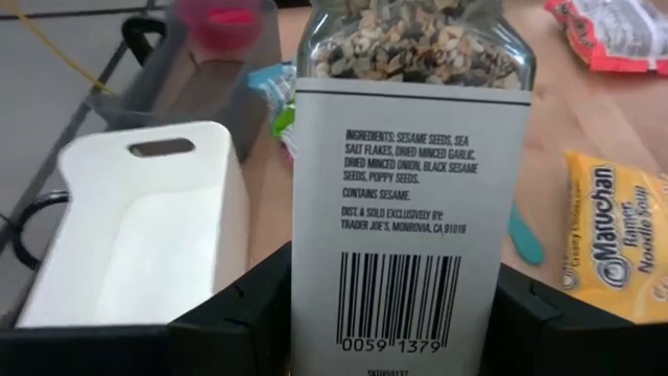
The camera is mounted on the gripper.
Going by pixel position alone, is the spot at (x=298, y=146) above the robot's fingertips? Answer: yes
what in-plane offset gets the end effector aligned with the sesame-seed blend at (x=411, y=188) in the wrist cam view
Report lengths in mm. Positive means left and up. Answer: (-4, 34)
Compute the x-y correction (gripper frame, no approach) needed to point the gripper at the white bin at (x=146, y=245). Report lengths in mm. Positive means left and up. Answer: (183, -95)
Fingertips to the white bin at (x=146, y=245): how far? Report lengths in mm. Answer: 268
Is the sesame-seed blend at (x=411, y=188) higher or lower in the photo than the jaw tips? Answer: higher
